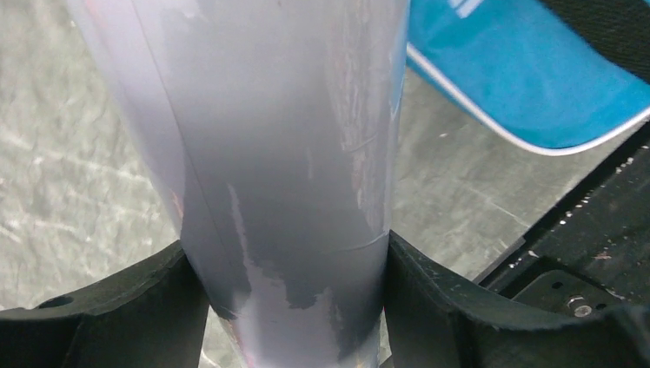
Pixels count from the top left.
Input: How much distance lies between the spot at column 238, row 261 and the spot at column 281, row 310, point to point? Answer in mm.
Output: 21
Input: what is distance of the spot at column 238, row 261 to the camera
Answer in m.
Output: 0.091
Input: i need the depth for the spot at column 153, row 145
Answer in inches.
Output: 2.9
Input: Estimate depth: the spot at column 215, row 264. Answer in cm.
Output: 9.5
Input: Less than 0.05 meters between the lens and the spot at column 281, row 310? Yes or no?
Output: No
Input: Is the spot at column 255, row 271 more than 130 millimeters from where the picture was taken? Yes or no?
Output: No
